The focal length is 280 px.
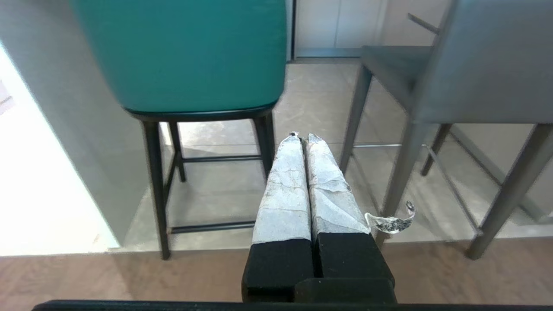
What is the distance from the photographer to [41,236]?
100.4 cm

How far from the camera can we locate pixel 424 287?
0.88 metres

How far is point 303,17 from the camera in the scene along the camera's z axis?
7.301 feet

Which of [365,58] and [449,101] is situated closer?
[449,101]

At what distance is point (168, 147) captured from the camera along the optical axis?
1.44 m

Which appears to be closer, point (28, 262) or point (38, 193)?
point (28, 262)

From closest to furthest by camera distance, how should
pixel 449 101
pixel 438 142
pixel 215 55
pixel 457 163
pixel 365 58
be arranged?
pixel 215 55
pixel 449 101
pixel 365 58
pixel 438 142
pixel 457 163

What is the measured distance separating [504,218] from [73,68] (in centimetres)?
130.5

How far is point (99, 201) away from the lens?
0.85m

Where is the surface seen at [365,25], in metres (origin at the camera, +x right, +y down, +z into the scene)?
(0.717, -1.094, 2.268)

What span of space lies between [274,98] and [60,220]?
1.00 m

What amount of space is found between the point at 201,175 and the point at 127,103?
71.4 cm

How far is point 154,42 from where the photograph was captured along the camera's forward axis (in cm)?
48.1

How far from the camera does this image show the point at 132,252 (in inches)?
37.97

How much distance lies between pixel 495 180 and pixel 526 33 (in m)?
0.98

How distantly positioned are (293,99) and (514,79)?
4.483 ft

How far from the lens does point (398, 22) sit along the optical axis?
2003 mm

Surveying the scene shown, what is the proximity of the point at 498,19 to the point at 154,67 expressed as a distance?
625 millimetres

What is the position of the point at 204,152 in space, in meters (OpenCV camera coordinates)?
(-0.365, -0.035, 1.402)

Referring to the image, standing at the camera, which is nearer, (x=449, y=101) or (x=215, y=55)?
(x=215, y=55)

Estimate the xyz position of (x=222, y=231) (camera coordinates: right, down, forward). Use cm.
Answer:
(-20.6, 27.0, 103.7)

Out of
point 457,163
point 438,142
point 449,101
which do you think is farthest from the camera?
point 457,163

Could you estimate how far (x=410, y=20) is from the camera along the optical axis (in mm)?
1848
